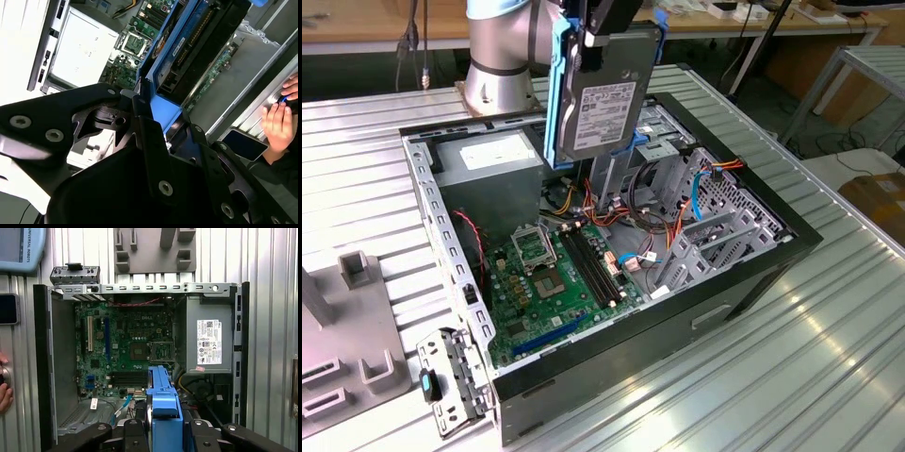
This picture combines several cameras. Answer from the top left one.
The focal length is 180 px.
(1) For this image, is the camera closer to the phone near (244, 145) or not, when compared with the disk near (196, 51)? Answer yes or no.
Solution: No
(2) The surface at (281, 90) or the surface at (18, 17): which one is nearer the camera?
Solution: The surface at (18, 17)
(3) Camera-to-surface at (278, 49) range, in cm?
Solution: Approx. 29.4 cm
